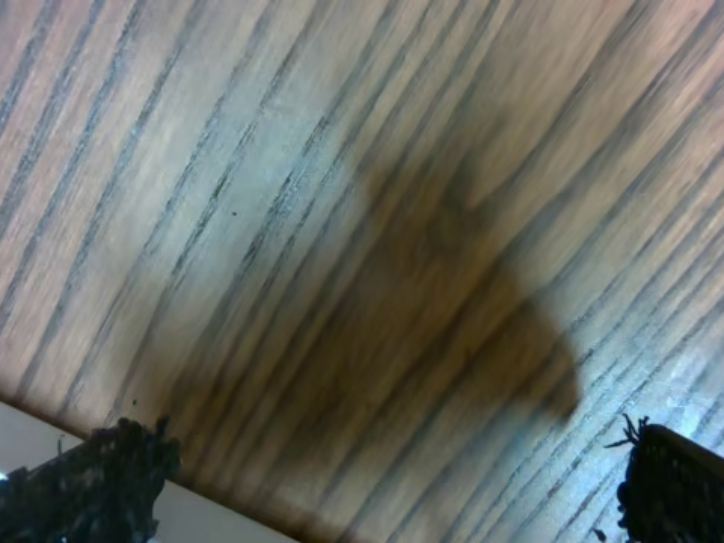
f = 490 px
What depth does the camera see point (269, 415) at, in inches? 4.4 in
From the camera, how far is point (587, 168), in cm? 10.0 cm
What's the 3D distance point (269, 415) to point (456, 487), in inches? 1.8 in
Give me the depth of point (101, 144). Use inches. 4.1 in
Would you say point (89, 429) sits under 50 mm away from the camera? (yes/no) no
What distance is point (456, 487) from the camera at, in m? 0.113 m
